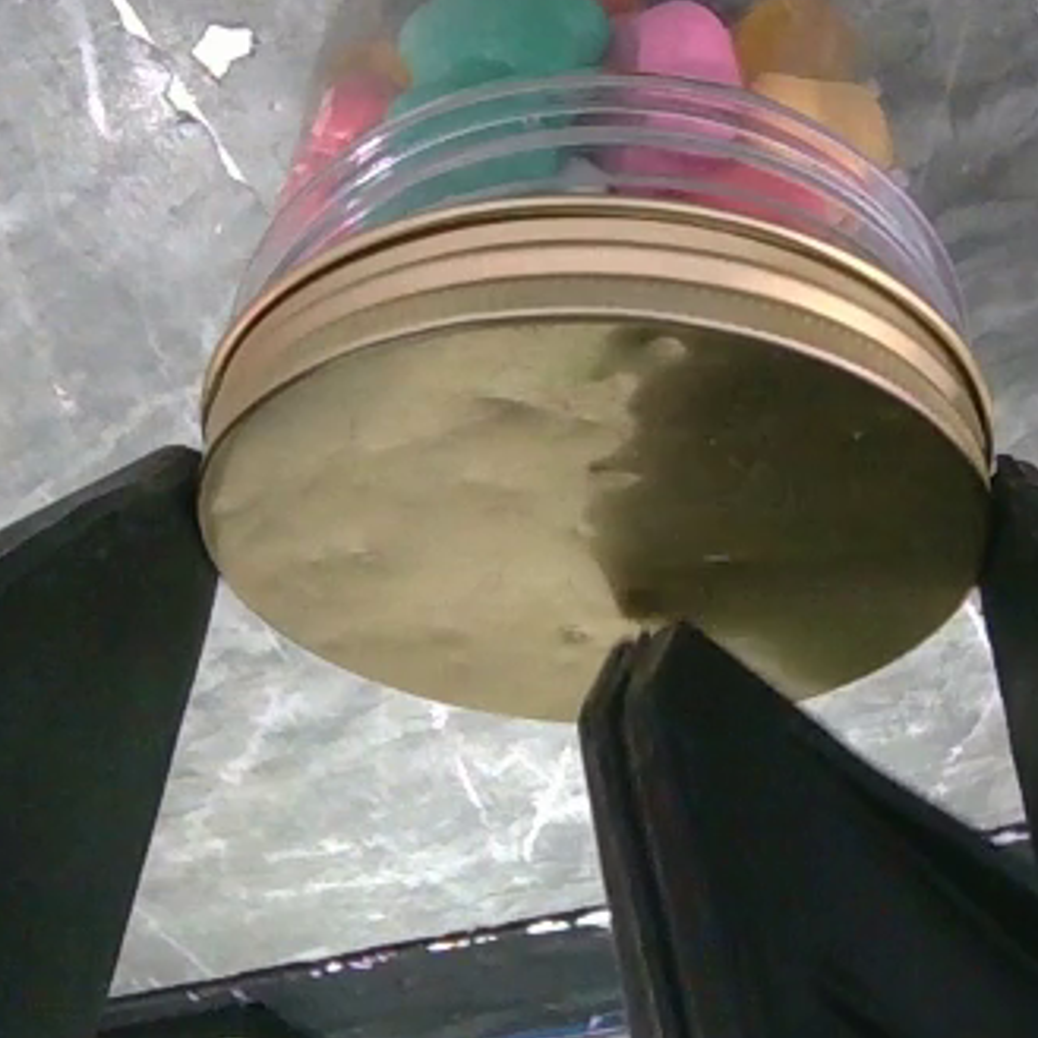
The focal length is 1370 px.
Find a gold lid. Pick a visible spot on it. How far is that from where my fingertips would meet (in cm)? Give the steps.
Where the fingertips would meet: pixel (593, 478), depth ≈ 14.9 cm
Gold lid: pixel (591, 418), depth ≈ 12.7 cm
Ahead = object depth - fingertip depth = 12.7 - 14.9 = -2.2 cm
Right of the fingertips ≈ 0.1 cm
Down from the fingertips ≈ -0.8 cm
Straight-line distance = sqrt(ahead^2 + right^2 + down^2) = sqrt((-2.2)^2 + 0.1^2 + (-0.8)^2) = 2.3 cm
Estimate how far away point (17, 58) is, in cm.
18.2
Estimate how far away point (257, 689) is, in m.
0.281
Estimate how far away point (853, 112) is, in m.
0.157
